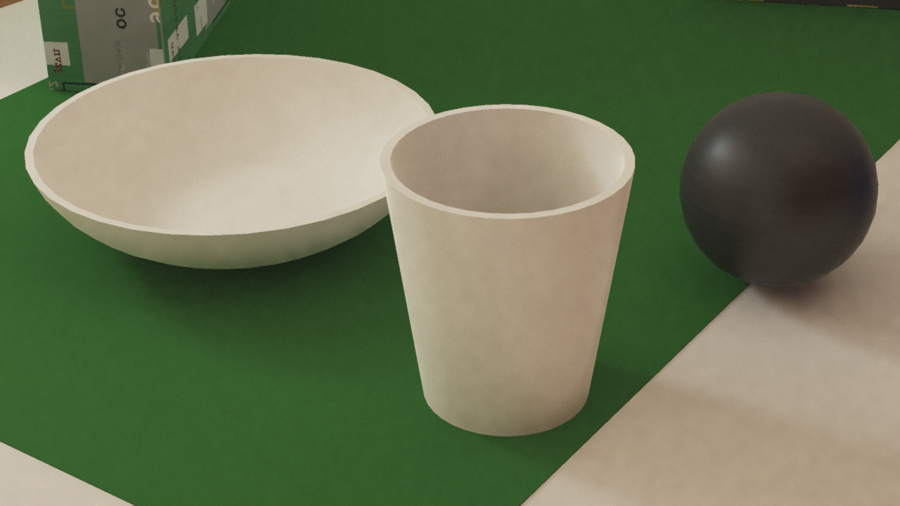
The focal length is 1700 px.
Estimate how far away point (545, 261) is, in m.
0.477
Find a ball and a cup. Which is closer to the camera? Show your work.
Ball: pixel (778, 189), depth ≈ 54.9 cm
Cup: pixel (507, 273), depth ≈ 47.7 cm
Compare the depths: 47.7 < 54.9
Closer to the camera: cup
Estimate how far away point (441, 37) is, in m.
0.788
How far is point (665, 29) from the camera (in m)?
0.793
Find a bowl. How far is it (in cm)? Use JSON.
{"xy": [223, 158], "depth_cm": 67.1}
